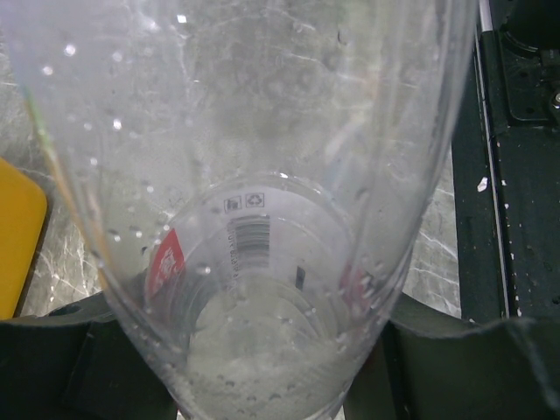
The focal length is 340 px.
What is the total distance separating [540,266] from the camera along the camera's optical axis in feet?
0.809

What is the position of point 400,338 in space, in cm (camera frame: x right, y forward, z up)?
(2.2, 6.1, -2.3)

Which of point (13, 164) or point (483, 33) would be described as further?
point (13, 164)

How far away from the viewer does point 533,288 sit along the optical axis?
0.795ft

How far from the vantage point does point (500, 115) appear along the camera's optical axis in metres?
0.302

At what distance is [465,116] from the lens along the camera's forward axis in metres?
0.315

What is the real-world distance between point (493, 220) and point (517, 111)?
104 mm

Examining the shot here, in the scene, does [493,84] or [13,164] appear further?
[13,164]

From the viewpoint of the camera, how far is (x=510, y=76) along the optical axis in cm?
31.1

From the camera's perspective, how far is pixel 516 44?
0.315 m

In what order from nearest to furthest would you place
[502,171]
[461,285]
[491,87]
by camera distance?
[461,285] < [502,171] < [491,87]

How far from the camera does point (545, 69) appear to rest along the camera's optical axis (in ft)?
0.999

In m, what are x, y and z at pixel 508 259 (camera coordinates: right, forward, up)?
(0.174, 0.256, -0.036)

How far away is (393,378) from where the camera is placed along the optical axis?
2.58 inches

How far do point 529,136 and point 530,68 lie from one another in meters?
0.072

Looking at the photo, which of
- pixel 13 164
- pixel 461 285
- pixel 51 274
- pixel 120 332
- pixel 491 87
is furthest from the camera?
pixel 13 164

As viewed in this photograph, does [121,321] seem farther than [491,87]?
No

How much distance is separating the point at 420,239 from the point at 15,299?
37.3 cm

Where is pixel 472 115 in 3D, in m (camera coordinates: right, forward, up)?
(0.179, 0.314, 0.089)

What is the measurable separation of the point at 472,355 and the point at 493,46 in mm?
390

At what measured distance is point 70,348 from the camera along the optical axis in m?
0.055

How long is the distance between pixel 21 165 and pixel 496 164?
519 millimetres

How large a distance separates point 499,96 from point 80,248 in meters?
0.428
